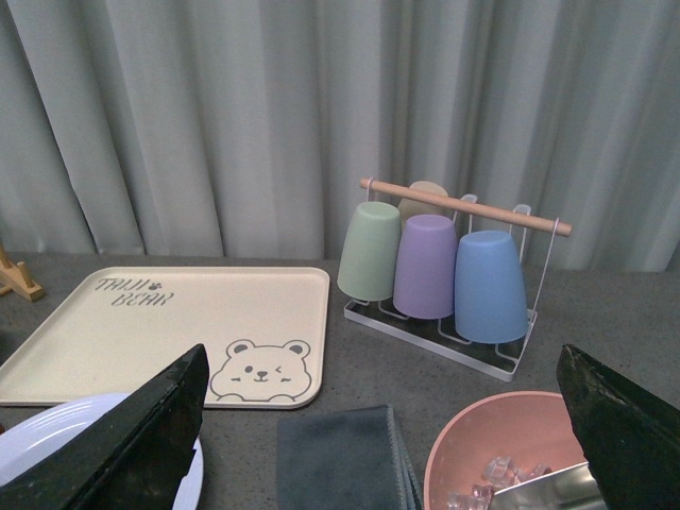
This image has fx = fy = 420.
Question: Calculate the gripper-frame translation, excluding approach, that aligns the gripper with the grey cloth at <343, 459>.
A. left 0.6 centimetres, up 27.7 centimetres
B. left 0.6 centimetres, down 27.7 centimetres
Answer: B

Question: How far is the pink bowl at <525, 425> from the end effector fingertips?
A. 30.2 centimetres
B. 18.9 centimetres
Answer: A

Question: Along the direction of approach, how far does the plate at <38, 436> lie ahead of the tips?
A. 6.3 centimetres
B. 18.5 centimetres
C. 31.6 centimetres
D. 10.8 centimetres
Answer: B

Question: How far into the scene is the grey cloth, counting from the camera?
A. 64.6 centimetres
B. 38.1 centimetres
C. 22.4 centimetres
Answer: B

Question: Should you shift left or right to be lined up with the plate at <38, 436>?
A. left
B. right
Answer: A

Question: Teleop question: on the wrist feed, do I drive up or down to aim at the plate at <38, 436>?
A. up
B. down
Answer: B

